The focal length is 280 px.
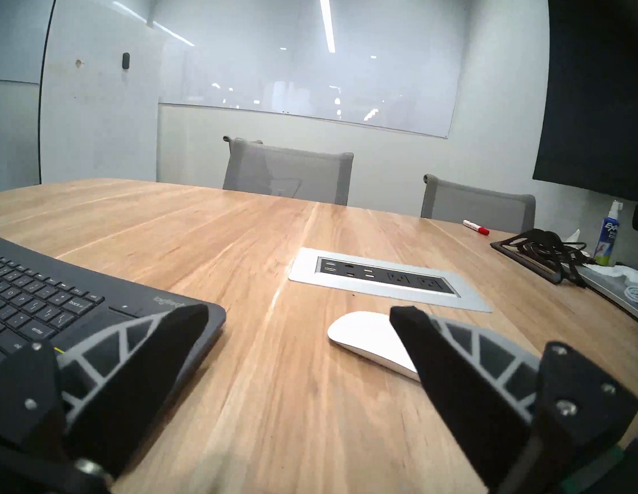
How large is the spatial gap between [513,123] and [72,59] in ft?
9.193

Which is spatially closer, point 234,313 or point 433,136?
point 234,313

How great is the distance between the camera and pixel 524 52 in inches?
52.52

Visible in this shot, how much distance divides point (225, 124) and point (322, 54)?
1.119 meters

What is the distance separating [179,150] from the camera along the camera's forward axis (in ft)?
8.611

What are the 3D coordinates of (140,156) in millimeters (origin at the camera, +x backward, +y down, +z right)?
(-2238, -814, -1596)

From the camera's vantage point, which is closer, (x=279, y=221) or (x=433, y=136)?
(x=279, y=221)

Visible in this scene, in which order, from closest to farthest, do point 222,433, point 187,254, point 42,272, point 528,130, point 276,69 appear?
point 222,433, point 42,272, point 187,254, point 528,130, point 276,69

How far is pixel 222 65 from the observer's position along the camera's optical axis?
236.2 cm

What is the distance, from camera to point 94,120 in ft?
5.439

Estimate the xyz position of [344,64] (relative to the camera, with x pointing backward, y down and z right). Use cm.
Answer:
(-230.3, -162.8, 23.9)

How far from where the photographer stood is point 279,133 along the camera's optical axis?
2.519m

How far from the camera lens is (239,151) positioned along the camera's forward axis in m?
0.980

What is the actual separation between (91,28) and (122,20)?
334 mm

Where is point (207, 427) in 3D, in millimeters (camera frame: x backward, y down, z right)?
(-137, 98, -59)

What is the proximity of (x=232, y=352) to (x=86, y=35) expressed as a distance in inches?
94.09

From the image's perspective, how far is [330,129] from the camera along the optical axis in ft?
8.138

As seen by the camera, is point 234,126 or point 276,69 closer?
point 276,69

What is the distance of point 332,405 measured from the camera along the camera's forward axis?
0.169 m

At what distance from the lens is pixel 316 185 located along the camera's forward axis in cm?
98.2

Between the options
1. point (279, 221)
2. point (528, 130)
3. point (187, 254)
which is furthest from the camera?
point (528, 130)

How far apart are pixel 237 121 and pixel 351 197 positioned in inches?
52.07

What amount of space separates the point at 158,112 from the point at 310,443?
3238mm
